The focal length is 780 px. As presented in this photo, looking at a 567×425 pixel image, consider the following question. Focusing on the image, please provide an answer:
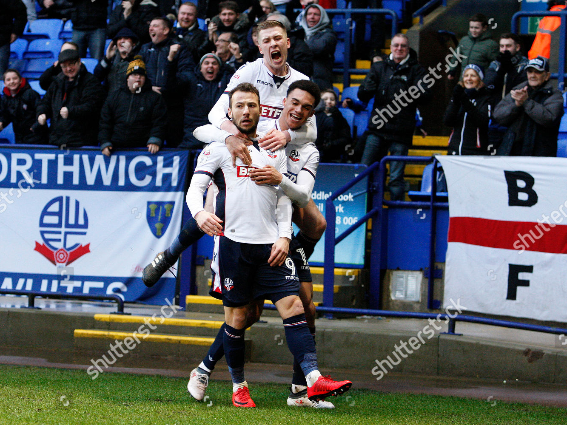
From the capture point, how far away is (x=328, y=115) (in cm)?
1001

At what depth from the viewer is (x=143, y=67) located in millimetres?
10053

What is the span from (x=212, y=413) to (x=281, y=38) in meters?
2.86

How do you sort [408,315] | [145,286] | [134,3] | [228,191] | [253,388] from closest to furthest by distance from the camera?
1. [228,191]
2. [253,388]
3. [408,315]
4. [145,286]
5. [134,3]

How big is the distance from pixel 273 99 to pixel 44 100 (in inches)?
216

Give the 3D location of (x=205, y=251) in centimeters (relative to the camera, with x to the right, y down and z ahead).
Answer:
(-98, 50, 983)

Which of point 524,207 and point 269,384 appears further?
point 524,207

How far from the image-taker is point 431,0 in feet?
46.5

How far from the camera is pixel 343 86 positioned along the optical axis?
40.8 feet

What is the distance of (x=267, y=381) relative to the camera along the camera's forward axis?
7.08 m

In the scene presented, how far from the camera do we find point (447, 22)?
45.8 ft

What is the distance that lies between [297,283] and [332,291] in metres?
3.44

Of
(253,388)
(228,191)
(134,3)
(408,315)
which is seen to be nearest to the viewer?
(228,191)

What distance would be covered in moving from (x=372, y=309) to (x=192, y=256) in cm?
234

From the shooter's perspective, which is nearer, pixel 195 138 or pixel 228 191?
pixel 228 191

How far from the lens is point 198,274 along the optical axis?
9.79 meters

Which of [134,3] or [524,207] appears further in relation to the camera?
[134,3]

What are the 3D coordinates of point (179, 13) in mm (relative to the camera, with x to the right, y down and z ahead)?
(-1522, -2917, 11414)

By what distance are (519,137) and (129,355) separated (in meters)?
5.10

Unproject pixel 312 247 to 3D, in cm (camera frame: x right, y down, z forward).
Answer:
(24, 30, 650)

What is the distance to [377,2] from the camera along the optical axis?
1342cm

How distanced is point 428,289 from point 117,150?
13.7 ft

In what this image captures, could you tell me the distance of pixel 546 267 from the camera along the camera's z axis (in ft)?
25.9
